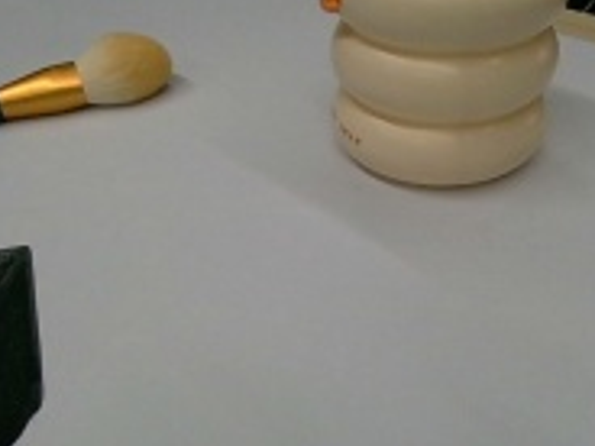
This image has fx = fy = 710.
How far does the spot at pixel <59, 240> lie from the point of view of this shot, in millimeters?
Approximately 307 mm
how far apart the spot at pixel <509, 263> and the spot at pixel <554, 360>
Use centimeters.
Approximately 5.0 cm
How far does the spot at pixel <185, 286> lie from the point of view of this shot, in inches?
Approximately 11.0 in
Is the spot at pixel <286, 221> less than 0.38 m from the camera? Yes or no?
Yes
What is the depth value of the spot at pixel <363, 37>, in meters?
Approximately 0.296 m
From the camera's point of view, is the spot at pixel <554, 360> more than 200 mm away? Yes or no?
Yes
